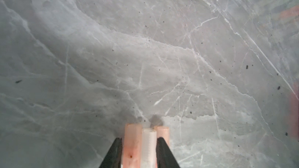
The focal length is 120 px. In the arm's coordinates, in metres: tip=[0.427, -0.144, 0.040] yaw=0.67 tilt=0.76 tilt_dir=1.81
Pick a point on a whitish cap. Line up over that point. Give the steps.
Whitish cap: pixel (148, 152)
Spot straight below the gripper: (133, 141)
Error right in the picture ≈ 0.014 m
Error up in the picture ≈ -0.010 m
Picture right, in the arm's axes = (cos(yaw), sin(yaw)) = (cos(0.67), sin(0.67)) = (0.784, 0.621)
Picture up, in the arm's axes = (-sin(yaw), cos(yaw)) = (-0.621, 0.784)
Move = error right × picture right + error up × picture up = 0.014 × (0.784, 0.621) + (-0.010) × (-0.621, 0.784) = (0.017, 0.001) m
Target = tip + move = (0.427, -0.144) + (0.017, 0.001) = (0.444, -0.143) m
Length of the move = √(0.017² + 0.001²) = 0.017 m
Lined up before the move (within 0.02 m)? 0.017 < 0.02, so yes
